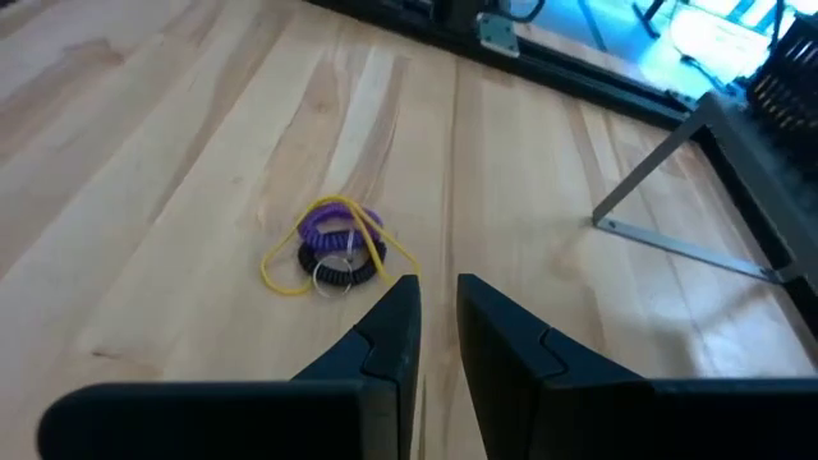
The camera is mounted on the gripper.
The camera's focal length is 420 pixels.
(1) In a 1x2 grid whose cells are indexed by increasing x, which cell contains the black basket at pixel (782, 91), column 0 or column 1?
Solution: Column 1
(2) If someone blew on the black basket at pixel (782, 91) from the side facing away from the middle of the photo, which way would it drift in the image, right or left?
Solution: Left
